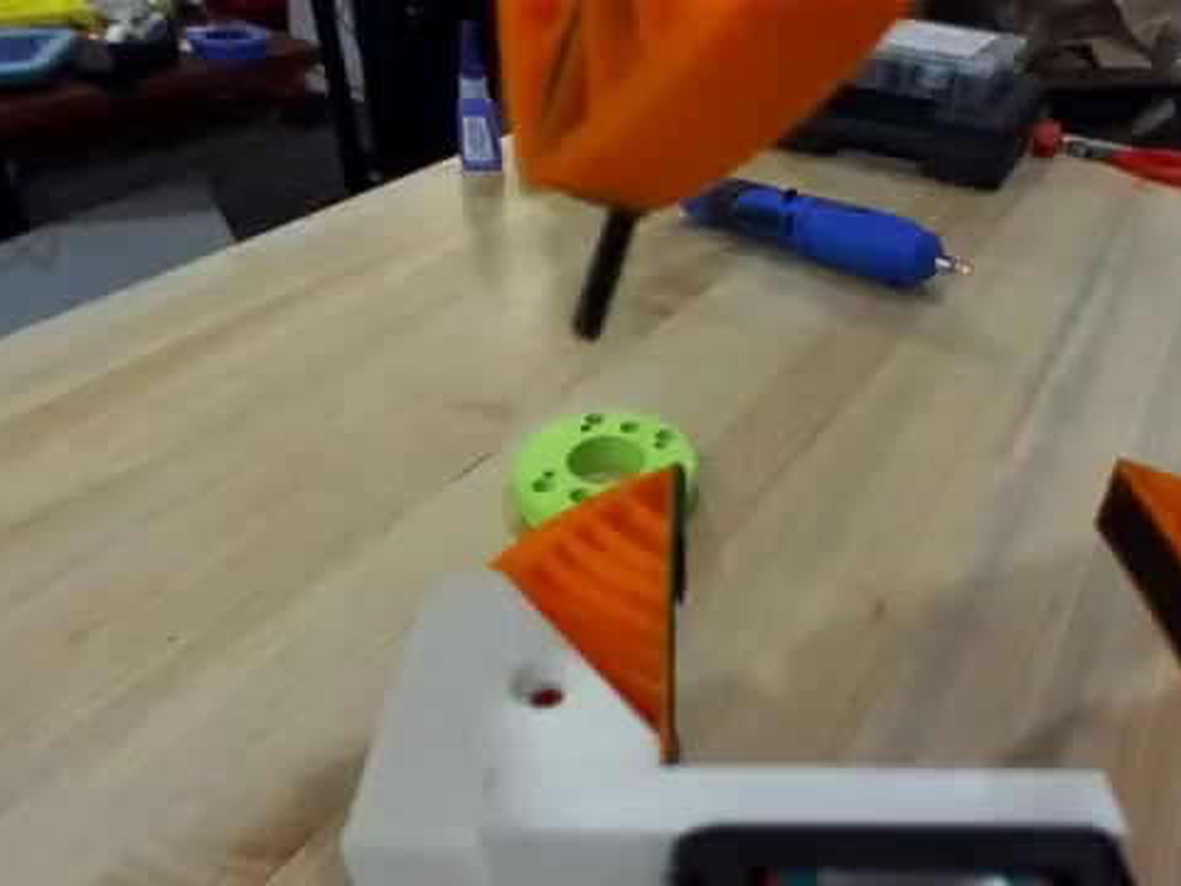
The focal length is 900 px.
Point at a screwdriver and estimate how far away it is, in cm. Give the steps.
Pixel: (823, 235)
Edge pixels: (811, 262), (828, 201)
Span in the image = sqrt((828 - 811)^2 + (262 - 201)^2) = 63 px
Actual span ≈ 4.4 cm
Distance from the camera = focal length * actual span / span in the image = 900 * 4.4 / 63 = 62.9 cm
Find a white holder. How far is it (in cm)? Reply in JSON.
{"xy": [505, 717], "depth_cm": 13.2}
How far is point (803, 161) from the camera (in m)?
0.823
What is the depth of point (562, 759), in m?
0.125
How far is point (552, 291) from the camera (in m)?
0.607
